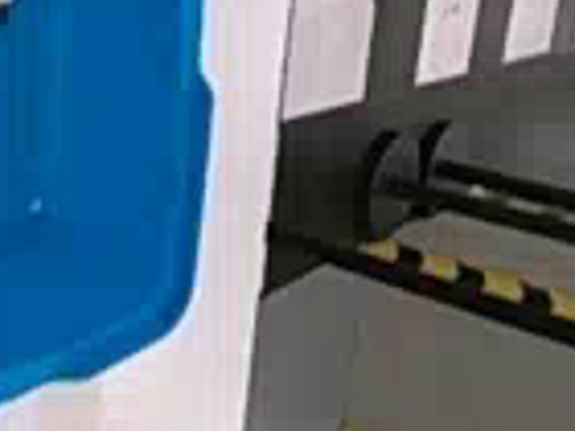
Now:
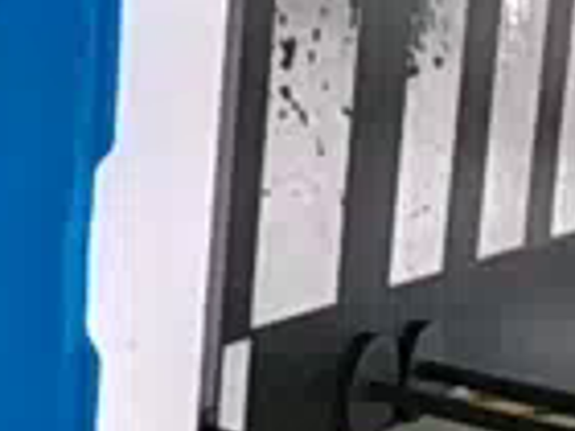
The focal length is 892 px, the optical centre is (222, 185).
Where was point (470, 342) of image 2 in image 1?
[488, 145]
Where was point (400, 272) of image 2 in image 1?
[426, 73]
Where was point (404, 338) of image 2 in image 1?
[426, 138]
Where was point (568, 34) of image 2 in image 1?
out of view
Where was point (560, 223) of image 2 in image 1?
out of view
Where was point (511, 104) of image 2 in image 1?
out of view
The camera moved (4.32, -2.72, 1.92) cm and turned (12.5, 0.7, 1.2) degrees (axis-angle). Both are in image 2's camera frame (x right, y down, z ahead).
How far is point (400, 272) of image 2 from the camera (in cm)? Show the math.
In image 1: (426, 73)
Lens distortion: small
Corrected for the turn = (426, 73) rotated by (-12.5, -0.7, -1.2) degrees = (413, 264)
Disparity in x = 413 - 400 = 13 px
Pixels from centre = 413 - 222 = 191 px
Depth = (focal length * move right - pixels from centre * move ahead) / disparity = (892 * 4.32 - 191 * 1.92) / 13 = (3853.44 - 366.72) / 13 = 3486.72 / 13 = 268.2 cm
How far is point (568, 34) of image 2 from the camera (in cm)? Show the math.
In image 1: out of view, so can't triangulate
Depth ≈ 386.3 cm
